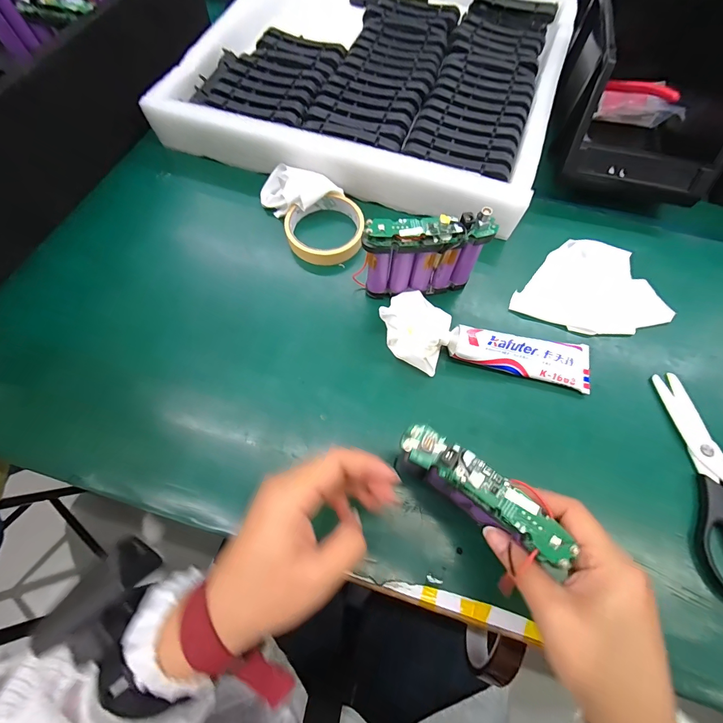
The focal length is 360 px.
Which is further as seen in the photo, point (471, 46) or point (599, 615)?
point (471, 46)

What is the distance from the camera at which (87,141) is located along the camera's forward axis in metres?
0.42

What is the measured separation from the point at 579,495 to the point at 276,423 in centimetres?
27.4

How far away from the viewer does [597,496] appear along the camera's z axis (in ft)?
1.02

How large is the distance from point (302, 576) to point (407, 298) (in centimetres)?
26.3

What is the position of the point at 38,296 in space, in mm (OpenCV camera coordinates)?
(-358, -72, 398)

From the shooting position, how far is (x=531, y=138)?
15.87 inches

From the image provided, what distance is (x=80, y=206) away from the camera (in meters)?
0.42

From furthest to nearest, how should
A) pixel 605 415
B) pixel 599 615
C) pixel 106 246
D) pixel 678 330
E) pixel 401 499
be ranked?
pixel 106 246 > pixel 678 330 > pixel 605 415 > pixel 401 499 > pixel 599 615

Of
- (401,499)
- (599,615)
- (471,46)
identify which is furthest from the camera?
(471,46)

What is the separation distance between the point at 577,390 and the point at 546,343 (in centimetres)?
5.4

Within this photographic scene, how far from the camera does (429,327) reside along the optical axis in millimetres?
340

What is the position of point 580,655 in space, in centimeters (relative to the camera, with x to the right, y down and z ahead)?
(11.2, 15.1, 18.4)

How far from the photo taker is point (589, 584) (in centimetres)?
19.7

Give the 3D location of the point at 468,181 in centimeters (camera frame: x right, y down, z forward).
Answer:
(11.5, -19.3, 38.5)

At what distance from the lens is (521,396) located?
0.34 m

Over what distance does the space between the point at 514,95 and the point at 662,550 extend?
0.51m

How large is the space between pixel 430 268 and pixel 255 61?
385 millimetres

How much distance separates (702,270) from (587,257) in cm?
13.3

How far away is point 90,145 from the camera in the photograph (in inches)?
16.61

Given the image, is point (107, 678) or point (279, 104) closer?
point (107, 678)

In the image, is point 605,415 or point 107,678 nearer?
point 107,678

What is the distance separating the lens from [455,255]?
1.099 feet
